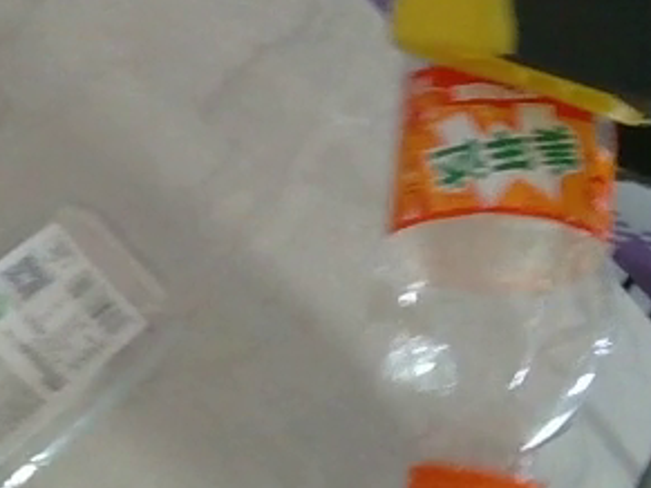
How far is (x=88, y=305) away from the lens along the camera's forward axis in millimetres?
362

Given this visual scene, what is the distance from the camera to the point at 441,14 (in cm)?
21.0

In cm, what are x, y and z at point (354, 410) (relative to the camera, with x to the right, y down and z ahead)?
(1.4, 8.7, 47.6)

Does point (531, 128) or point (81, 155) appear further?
point (81, 155)

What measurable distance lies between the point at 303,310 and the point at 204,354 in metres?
0.070

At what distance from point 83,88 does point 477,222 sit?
1.080 ft

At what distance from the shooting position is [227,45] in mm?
557

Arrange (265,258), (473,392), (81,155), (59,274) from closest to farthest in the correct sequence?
(473,392) → (59,274) → (81,155) → (265,258)

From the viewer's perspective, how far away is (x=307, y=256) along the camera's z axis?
509mm

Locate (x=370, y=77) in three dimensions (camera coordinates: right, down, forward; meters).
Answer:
(0.031, -0.118, 0.620)

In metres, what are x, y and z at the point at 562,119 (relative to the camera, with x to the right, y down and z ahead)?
(0.056, -0.030, 0.212)

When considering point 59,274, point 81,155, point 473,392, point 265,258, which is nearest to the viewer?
point 473,392

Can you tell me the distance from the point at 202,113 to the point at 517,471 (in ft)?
1.171

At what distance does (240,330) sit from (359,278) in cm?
9.3

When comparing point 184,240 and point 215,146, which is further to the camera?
point 215,146

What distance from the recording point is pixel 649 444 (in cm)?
59.4

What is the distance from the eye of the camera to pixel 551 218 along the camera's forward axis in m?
0.206

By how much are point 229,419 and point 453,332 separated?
24.5cm

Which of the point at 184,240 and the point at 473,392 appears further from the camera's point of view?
the point at 184,240

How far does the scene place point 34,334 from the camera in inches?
13.53

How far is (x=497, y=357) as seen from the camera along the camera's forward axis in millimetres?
207

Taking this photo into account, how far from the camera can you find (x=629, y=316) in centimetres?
64.9

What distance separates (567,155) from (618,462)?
1.343 feet
